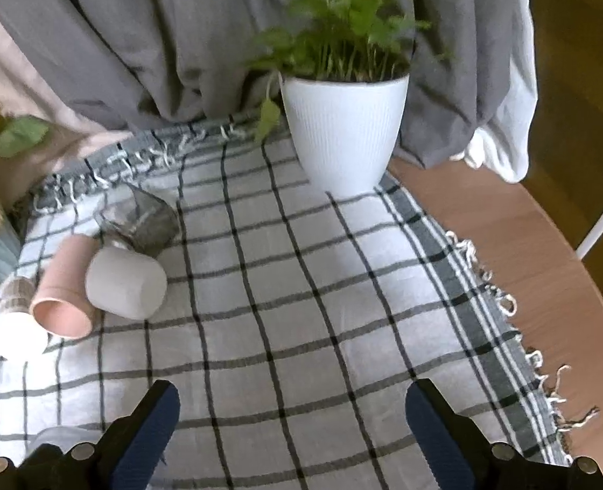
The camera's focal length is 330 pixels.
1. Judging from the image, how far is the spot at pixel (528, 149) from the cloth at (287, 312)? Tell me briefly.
Around 16.1 inches.
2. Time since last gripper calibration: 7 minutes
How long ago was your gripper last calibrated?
My gripper was last calibrated 7 minutes ago.
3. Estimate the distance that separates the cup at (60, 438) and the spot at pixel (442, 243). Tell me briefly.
I'd say 17.7 inches.
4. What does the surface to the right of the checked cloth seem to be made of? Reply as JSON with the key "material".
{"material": "wood"}
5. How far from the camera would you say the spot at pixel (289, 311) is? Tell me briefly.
About 12.2 inches from the camera.
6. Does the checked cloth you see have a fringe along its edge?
Yes, it does.
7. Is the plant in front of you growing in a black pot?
No, the pot is white.
